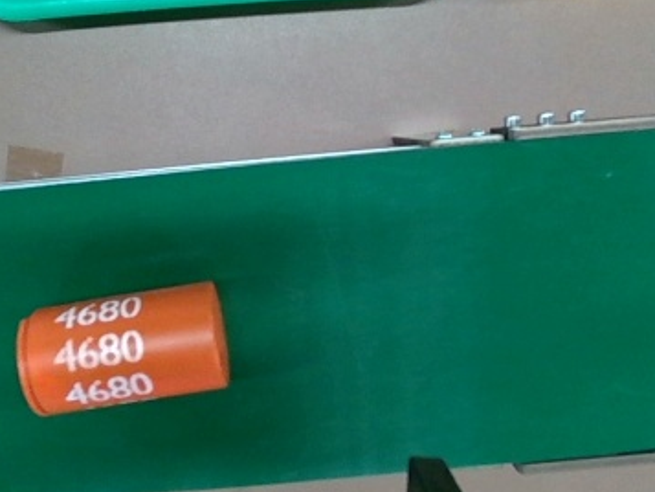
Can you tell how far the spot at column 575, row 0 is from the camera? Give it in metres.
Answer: Roughly 0.373 m.
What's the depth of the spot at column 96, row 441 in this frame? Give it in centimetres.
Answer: I'd say 31.8 cm.
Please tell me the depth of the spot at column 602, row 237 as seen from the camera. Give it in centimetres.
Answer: Roughly 32.9 cm.
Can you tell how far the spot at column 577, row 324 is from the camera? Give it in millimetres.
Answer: The spot at column 577, row 324 sits about 336 mm away.
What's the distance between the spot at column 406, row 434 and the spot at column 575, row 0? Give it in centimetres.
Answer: Straight line: 23.4 cm.
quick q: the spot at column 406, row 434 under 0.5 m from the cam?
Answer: yes
